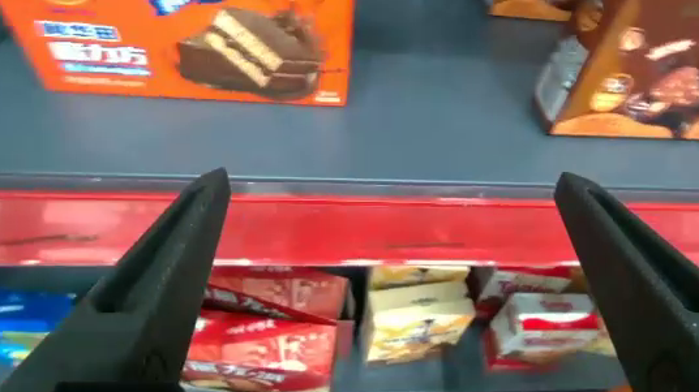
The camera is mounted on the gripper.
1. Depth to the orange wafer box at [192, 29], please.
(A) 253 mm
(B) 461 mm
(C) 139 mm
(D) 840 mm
(A) 253 mm
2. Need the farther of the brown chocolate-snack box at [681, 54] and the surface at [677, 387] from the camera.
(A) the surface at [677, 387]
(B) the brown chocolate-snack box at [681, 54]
(B) the brown chocolate-snack box at [681, 54]
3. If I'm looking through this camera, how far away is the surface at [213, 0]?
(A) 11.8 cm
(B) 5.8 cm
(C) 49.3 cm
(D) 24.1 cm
(D) 24.1 cm
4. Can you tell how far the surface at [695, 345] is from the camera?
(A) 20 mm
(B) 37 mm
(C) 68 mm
(C) 68 mm
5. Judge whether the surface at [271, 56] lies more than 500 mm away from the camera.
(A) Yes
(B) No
(B) No
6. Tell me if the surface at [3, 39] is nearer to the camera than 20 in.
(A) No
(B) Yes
(B) Yes
